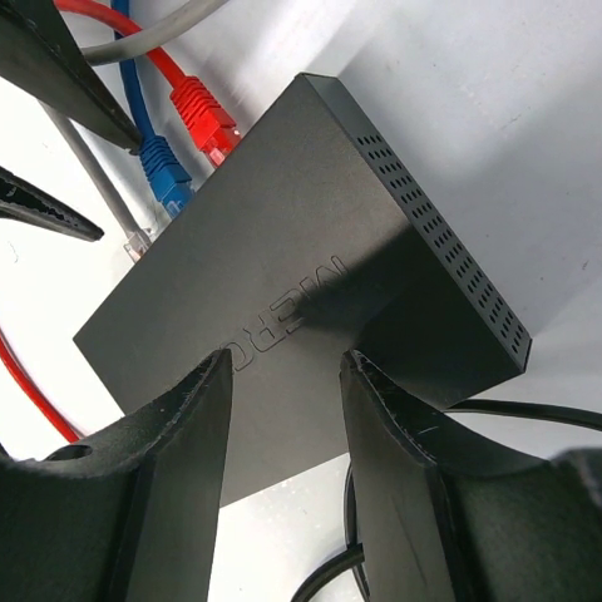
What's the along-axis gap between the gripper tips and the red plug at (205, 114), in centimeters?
Around 6.7 centimeters to go.

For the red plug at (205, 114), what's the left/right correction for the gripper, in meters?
Estimate: 0.027 meters to the left.

